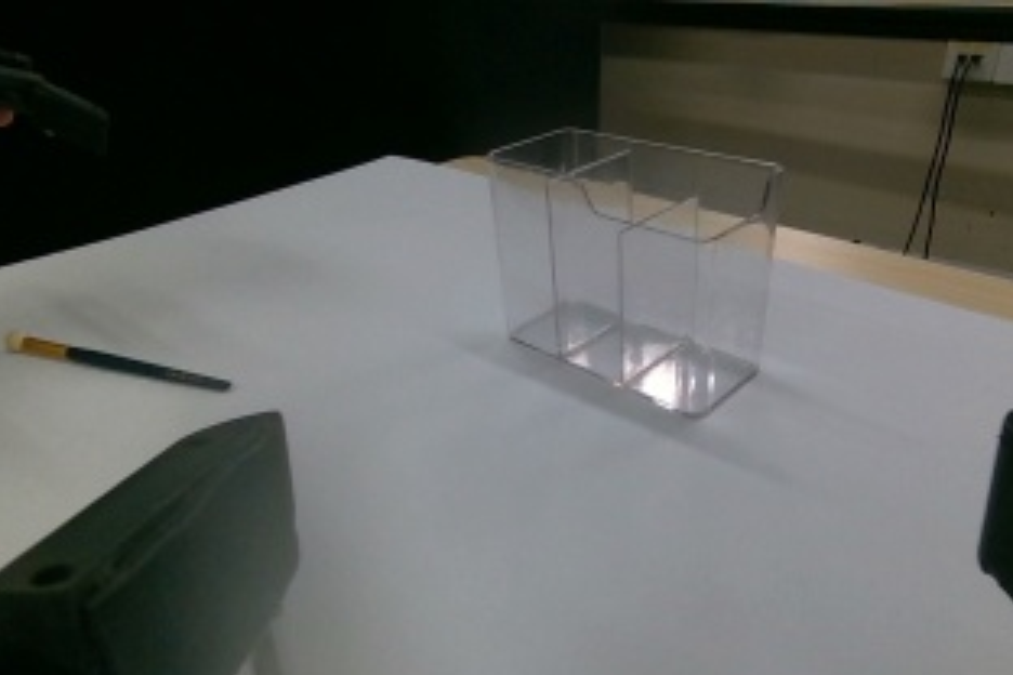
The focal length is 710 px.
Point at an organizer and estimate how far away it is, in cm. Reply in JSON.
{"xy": [670, 254], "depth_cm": 28.2}
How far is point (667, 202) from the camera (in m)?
0.336
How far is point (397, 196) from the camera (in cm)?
60.6
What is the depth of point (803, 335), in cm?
37.5
